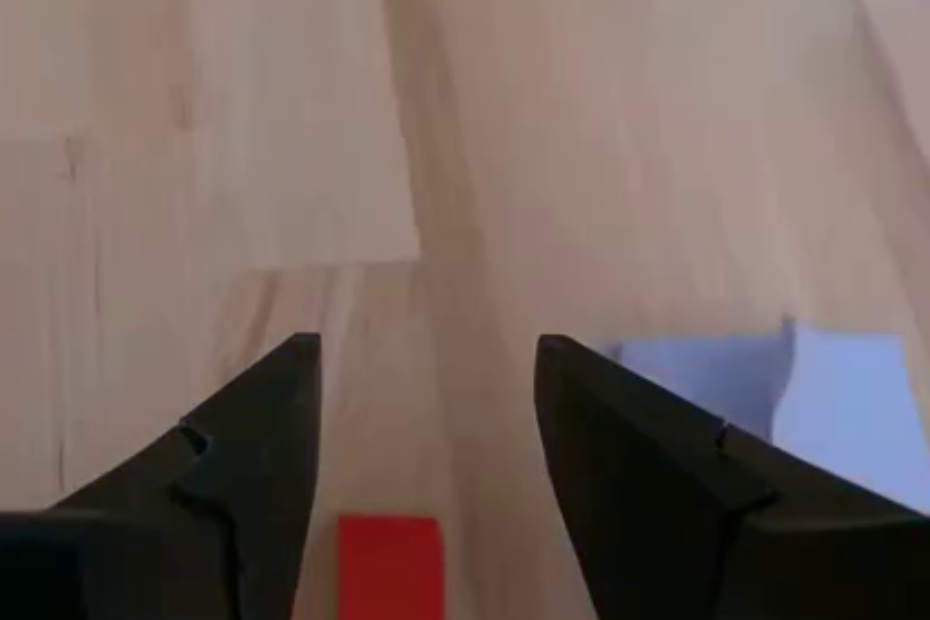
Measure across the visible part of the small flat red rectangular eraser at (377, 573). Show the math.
Actual size ≈ 2.0 cm
Opposite edges: (337, 573), (443, 573)
Apparent size = 443 - 337 = 106 px
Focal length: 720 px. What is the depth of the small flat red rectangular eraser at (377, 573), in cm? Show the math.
Distance from the camera = focal length · actual size / apparent size = 720 · 2.0 / 106 = 13.6 cm
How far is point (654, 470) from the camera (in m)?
0.071
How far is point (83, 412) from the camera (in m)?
0.136
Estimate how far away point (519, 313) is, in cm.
15.5
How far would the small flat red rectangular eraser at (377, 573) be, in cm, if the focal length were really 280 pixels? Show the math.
Distance from the camera = focal length · actual size / apparent size = 280 · 2.0 / 106 = 5.3 cm
